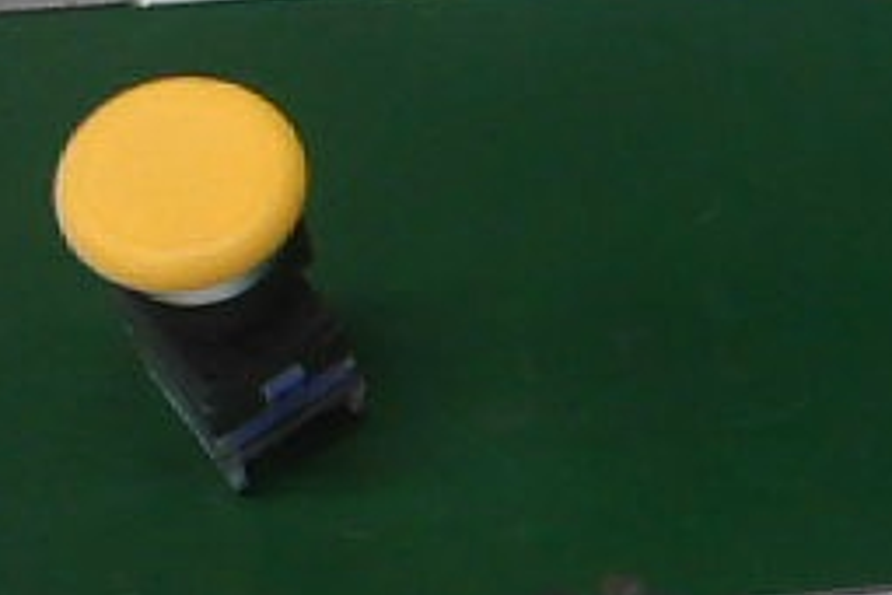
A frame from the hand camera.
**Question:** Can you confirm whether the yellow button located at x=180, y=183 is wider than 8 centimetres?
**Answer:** No.

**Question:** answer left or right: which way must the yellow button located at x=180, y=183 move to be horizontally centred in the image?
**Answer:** Right.

